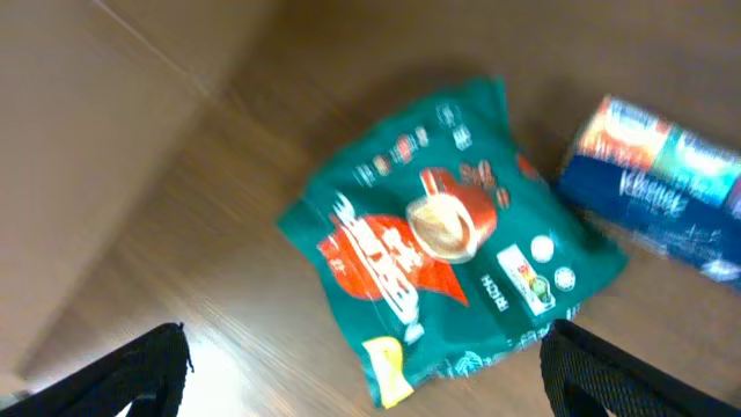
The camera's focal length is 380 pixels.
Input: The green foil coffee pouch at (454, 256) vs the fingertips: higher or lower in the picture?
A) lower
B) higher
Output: B) higher
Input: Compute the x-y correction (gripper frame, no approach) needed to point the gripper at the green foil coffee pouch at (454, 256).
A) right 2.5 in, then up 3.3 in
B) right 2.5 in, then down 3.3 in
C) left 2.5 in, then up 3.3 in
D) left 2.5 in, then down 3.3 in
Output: B) right 2.5 in, then down 3.3 in
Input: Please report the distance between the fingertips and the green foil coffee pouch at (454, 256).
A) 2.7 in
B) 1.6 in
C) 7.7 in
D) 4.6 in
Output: C) 7.7 in
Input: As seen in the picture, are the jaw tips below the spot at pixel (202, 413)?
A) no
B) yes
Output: A) no
